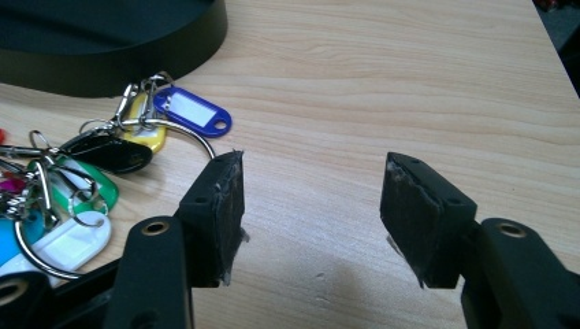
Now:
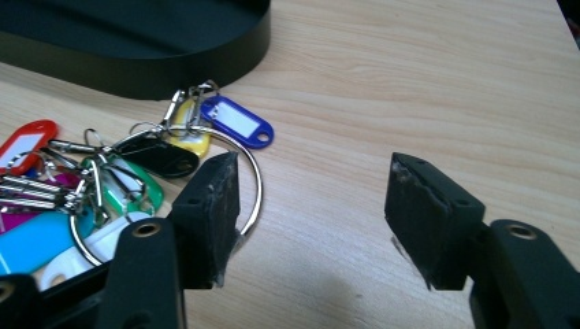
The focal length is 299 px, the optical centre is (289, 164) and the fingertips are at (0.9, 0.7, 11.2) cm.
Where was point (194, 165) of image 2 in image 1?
[147, 158]
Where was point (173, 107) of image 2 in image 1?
[124, 102]
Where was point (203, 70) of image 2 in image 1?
[155, 61]
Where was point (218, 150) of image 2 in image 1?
[175, 142]
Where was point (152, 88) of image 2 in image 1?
[102, 84]
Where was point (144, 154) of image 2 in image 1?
[96, 152]
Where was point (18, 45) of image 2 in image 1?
out of view
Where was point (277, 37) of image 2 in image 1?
[233, 24]
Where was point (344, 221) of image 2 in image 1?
[304, 202]
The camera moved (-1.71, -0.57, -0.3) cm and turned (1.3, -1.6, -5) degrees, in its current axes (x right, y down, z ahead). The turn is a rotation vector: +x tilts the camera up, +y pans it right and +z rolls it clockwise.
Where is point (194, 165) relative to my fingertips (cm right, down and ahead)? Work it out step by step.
In image 1: (147, 158)
Lens distortion: small
Corrected for the turn = (147, 158) rotated by (-1.3, 1.6, 5) degrees = (158, 153)
Disparity in x = 158 − 194 = -36 px
Pixels from centre = 158 − 289 = -131 px
Depth = (focal length × move right − pixels from centre × move ahead) ÷ disparity = (299 × (-1.71) − (-131) × (-0.3)) ÷ (-36) = (-511.29 − 39.3) ÷ (-36) = -550.59 ÷ (-36) = 15.3 cm
Right of the camera = (x − centre x) × depth ÷ focal length = (194 − 289) × 15.3 ÷ 299 = -4.9 cm
Down from the camera = (y − centre y) × depth ÷ focal length = (165 − 164) × 15.3 ÷ 299 = 0.1 cm
Offset = (right, down, depth) − fingertips = (-4.9, 0.1, 15.3) − (0.9, 0.7, 11.2) = (-5.8, -0.6, 4.1) cm
Is that point where the fingertips would close? no
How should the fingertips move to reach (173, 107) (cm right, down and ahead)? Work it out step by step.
In image 1: (124, 102)
Lens distortion: small
Corrected for the turn = (124, 102) rotated by (-1.3, 1.6, 5) degrees = (141, 96)
Disparity in x = 141 − 173 = -32 px
Pixels from centre = 141 − 289 = -148 px
Depth = (focal length × move right − pixels from centre × move ahead) ÷ disparity = (299 × (-1.71) − (-148) × (-0.3)) ÷ (-32) = (-511.29 − 44.4) ÷ (-32) = -555.69 ÷ (-32) = 17.4 cm
Right of the camera = (x − centre x) × depth ÷ focal length = (173 − 289) × 17.4 ÷ 299 = -6.8 cm
Down from the camera = (y − centre y) × depth ÷ focal length = (107 − 164) × 17.4 ÷ 299 = -3.3 cm
Offset = (right, down, depth) − fingertips = (-6.8, -3.3, 17.4) − (0.9, 0.7, 11.2) = (-7.7, -4.0, 6.2) cm
Is that point where the fingertips would close? no
